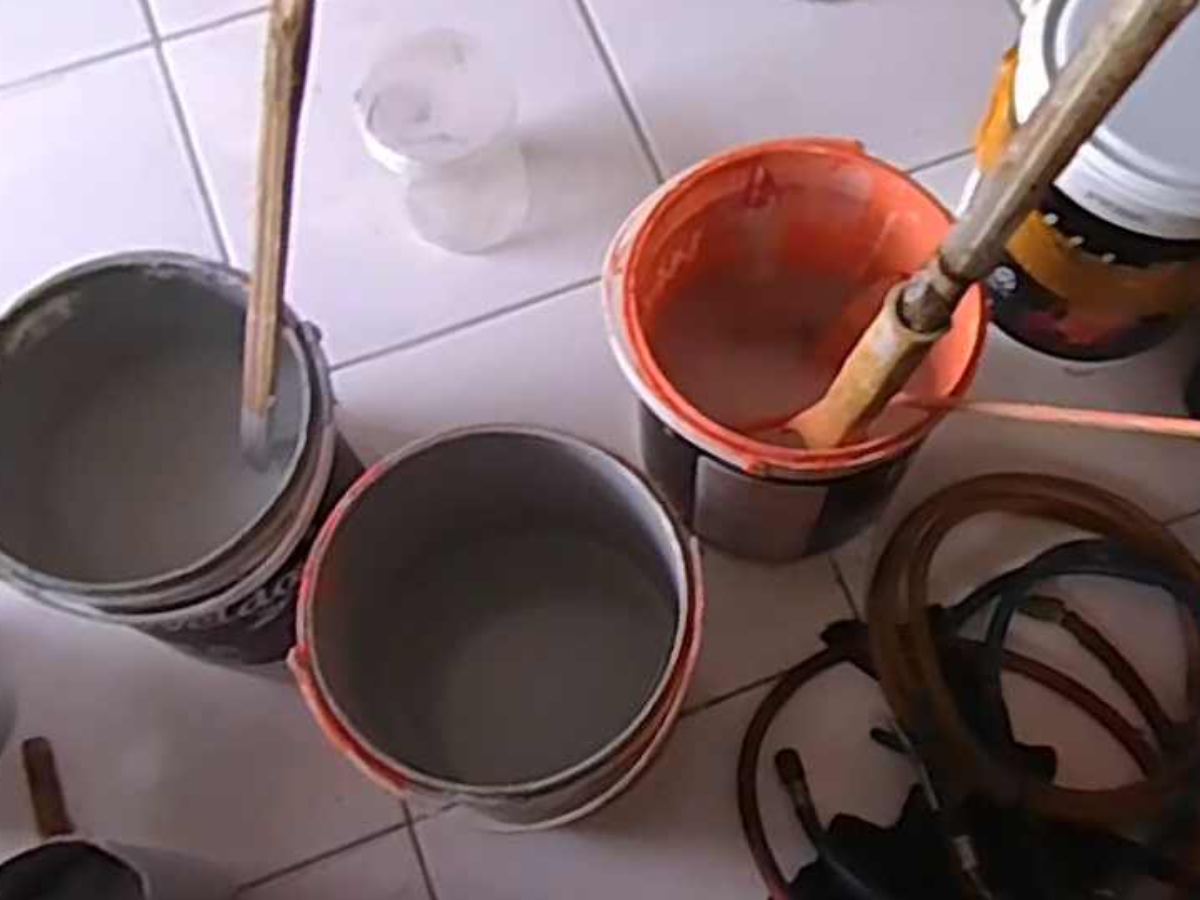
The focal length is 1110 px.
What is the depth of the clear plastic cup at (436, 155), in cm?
72.7
